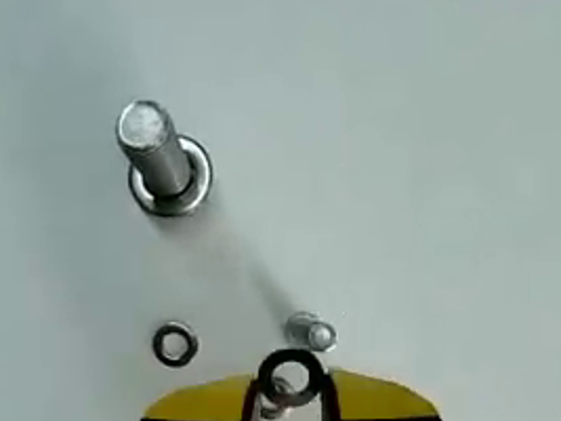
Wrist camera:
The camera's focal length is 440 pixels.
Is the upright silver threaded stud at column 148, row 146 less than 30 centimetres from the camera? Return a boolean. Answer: True
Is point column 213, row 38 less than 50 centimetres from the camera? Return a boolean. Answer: True
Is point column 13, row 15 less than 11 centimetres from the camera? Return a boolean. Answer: False
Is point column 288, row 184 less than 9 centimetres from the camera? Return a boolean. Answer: False
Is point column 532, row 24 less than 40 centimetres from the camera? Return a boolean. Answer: True
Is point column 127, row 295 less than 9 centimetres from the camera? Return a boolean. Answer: False
